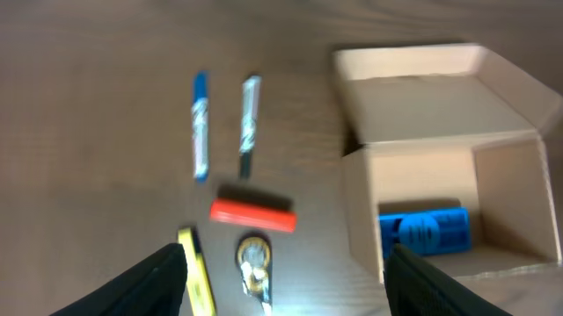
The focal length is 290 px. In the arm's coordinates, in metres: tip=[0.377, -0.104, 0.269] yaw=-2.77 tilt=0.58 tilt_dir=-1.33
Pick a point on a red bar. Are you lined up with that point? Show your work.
Red bar: pixel (252, 215)
Where the gripper would land: (264, 210)
Gap right in the image: about -0.014 m
Gap up in the image: about -0.005 m
Image right, in the arm's axes = (cos(yaw), sin(yaw)) = (cos(-2.77), sin(-2.77)) = (-0.932, -0.363)
Image up, in the arm's axes = (-sin(yaw), cos(yaw)) = (0.363, -0.932)
Move = gap right * image right + gap up * image up = -0.014 * (-0.932, -0.363) + (-0.005) * (0.363, -0.932) = (0.011, 0.010) m
New position = tip + move = (0.377, -0.104) + (0.011, 0.010) = (0.388, -0.094) m
Length of the move = sqrt(0.011^2 + 0.010^2) = 0.015 m
Lined up (within 0.02 m)? 0.015 < 0.02, so yes
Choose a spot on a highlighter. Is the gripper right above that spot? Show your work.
Highlighter: pixel (197, 272)
Where the gripper would land: (264, 210)
Gap right in the image: about -0.080 m
Gap up in the image: about -0.077 m
Image right, in the arm's axes = (cos(yaw), sin(yaw)) = (cos(-2.77), sin(-2.77)) = (-0.932, -0.363)
Image up, in the arm's axes = (-sin(yaw), cos(yaw)) = (0.363, -0.932)
Move = gap right * image right + gap up * image up = -0.080 * (-0.932, -0.363) + (-0.077) * (0.363, -0.932) = (0.047, 0.101) m
New position = tip + move = (0.377, -0.104) + (0.047, 0.101) = (0.424, -0.003) m
Length of the move = sqrt(0.047^2 + 0.101^2) = 0.111 m
Lined up (within 0.02 m)? 0.111 >= 0.02, so no
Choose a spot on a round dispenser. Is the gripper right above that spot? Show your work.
Round dispenser: pixel (253, 262)
Where the gripper would land: (264, 210)
Gap right in the image: about -0.012 m
Gap up in the image: about -0.066 m
Image right, in the arm's axes = (cos(yaw), sin(yaw)) = (cos(-2.77), sin(-2.77)) = (-0.932, -0.363)
Image up, in the arm's axes = (-sin(yaw), cos(yaw)) = (0.363, -0.932)
Move = gap right * image right + gap up * image up = -0.012 * (-0.932, -0.363) + (-0.066) * (0.363, -0.932) = (-0.013, 0.066) m
New position = tip + move = (0.377, -0.104) + (-0.013, 0.066) = (0.364, -0.038) m
Length of the move = sqrt((-0.013)^2 + 0.066^2) = 0.067 m
Lined up (within 0.02 m)? 0.067 >= 0.02, so no
